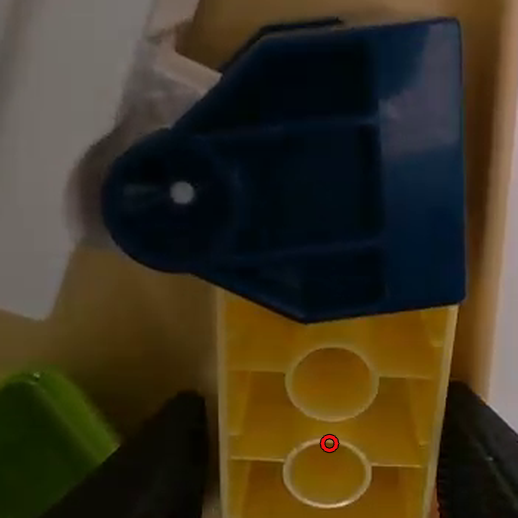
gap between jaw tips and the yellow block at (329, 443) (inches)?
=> The separation between the fingertips and the yellow block at (329, 443) measures 0.4 inches.
